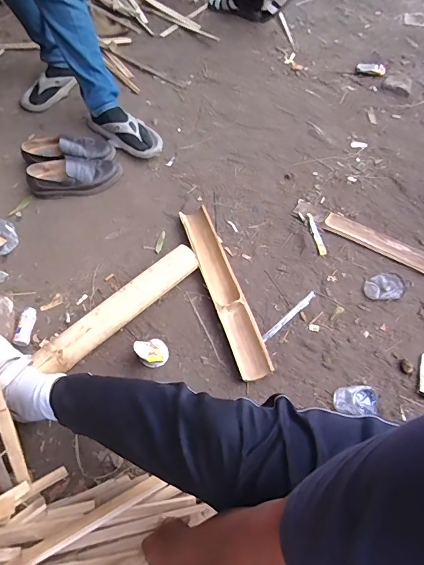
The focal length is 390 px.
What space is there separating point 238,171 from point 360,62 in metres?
0.751

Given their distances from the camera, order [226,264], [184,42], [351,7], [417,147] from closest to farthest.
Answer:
[226,264] → [417,147] → [184,42] → [351,7]

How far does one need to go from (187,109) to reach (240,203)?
453 millimetres

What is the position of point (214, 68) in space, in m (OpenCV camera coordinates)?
(0.010, -0.815, 1.487)

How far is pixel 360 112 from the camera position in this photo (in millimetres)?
1399

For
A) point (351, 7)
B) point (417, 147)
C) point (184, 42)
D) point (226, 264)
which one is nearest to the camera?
point (226, 264)

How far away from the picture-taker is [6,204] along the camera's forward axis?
115.9 centimetres

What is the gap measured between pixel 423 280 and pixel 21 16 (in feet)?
4.719

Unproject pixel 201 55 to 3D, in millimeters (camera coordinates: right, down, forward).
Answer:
(-39, -871, 1502)

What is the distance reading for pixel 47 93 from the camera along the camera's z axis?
1.321 metres

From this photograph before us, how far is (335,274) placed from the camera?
41.57 inches

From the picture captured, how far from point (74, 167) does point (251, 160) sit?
0.550m

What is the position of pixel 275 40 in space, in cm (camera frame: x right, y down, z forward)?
(25.9, -99.5, 160.8)

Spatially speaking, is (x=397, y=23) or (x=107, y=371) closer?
(x=107, y=371)

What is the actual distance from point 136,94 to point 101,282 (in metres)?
0.755

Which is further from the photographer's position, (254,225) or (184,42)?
(184,42)

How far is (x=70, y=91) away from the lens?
1354 mm

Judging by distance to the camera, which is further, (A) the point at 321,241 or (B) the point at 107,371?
(A) the point at 321,241

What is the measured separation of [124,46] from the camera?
58.64 inches

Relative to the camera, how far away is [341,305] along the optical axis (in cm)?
100.7

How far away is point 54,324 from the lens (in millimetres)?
977

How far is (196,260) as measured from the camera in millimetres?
1008

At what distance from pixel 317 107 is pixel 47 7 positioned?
0.896 metres
